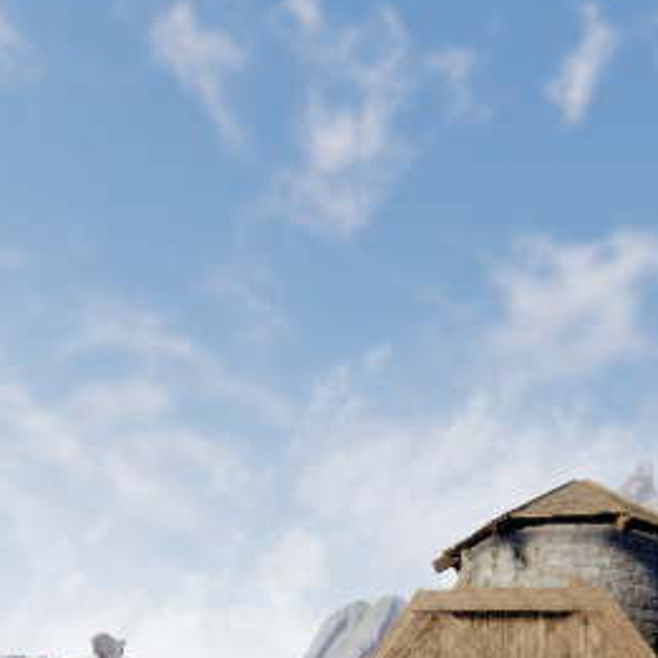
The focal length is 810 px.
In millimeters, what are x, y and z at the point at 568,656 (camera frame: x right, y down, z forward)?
(3584, 5044, 11333)

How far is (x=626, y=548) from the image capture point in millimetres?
15518

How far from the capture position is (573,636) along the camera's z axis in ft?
37.7

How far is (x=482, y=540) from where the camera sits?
56.7 ft

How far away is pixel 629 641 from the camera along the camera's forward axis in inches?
434

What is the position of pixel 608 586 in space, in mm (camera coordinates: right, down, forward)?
(5486, 5242, 15014)

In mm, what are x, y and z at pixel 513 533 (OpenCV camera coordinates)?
(3951, 4610, 16606)

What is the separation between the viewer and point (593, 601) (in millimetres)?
11599

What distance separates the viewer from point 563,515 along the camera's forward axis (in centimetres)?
1592

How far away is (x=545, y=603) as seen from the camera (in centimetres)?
1188

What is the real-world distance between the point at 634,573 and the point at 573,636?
439 centimetres

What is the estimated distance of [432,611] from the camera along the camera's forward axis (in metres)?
12.6

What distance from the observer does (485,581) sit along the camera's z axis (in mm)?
16528
